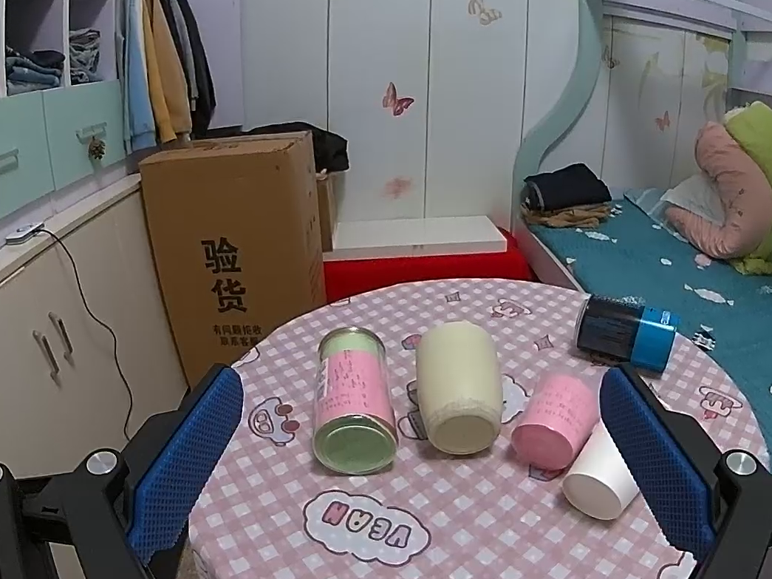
- Is the green-and-pink can seen at x=352, y=410 nearer the camera than the dark blue cup seen at x=626, y=334, or is it the reverse?
[1] the green-and-pink can [2] the dark blue cup
- 1
- Is the white paper cup seen at x=602, y=476 nearer the camera than the pink cup seen at x=556, y=418, or is it the reverse?
[1] the pink cup [2] the white paper cup
- 2
- Is the pink checked cloth seen at x=420, y=576 nearer the camera than the cream cup seen at x=458, y=386, or is it the reverse?
[1] the pink checked cloth [2] the cream cup
- 1
- Measure the cardboard box seen at x=232, y=244 to the pink checked cloth seen at x=420, y=576, straight line.
[1] 177.7 cm [2] 102.7 cm [3] 34.3 cm [4] 59.4 cm
- 2
- Check whether the width of the cream cup seen at x=458, y=386 is under 20 cm.
[1] Yes [2] No
- 1
